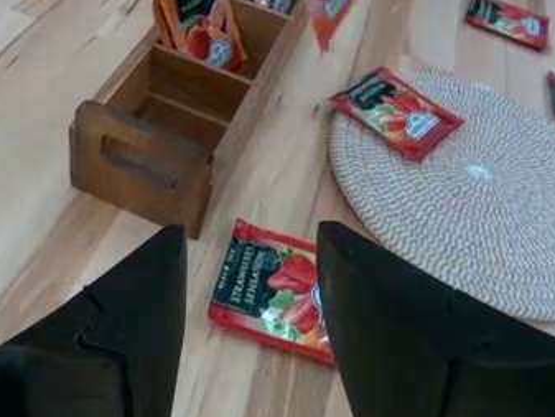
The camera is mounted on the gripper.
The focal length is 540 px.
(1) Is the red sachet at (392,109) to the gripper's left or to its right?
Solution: Right.
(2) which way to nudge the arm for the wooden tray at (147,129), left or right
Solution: Left.
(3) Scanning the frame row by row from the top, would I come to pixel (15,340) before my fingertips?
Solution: No.
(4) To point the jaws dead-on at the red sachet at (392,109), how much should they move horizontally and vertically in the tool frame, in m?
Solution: 0.116 m to the right / 0.038 m down.
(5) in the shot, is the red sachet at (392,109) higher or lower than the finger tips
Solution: Higher.
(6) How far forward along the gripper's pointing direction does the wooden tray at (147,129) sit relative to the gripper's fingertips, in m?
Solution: 0.144 m.
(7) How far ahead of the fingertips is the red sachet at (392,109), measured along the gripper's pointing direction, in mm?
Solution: 258 mm.
